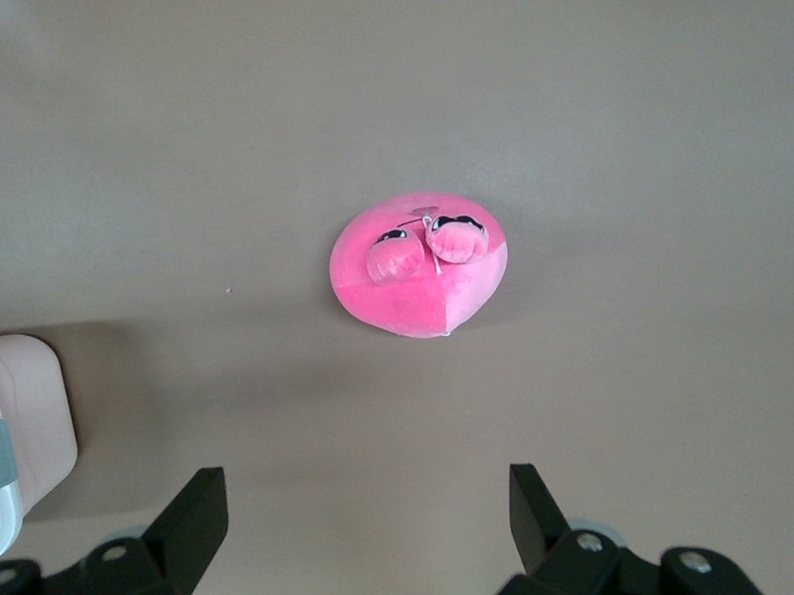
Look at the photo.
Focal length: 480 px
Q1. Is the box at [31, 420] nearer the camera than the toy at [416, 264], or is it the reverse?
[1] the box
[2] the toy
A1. 2

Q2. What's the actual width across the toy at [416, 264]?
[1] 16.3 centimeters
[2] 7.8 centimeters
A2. 1

